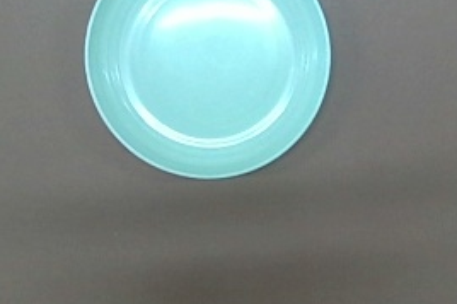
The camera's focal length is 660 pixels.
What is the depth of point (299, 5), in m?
0.535
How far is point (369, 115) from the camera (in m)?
0.562
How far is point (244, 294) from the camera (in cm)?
57.6
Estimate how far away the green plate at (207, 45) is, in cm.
53.5
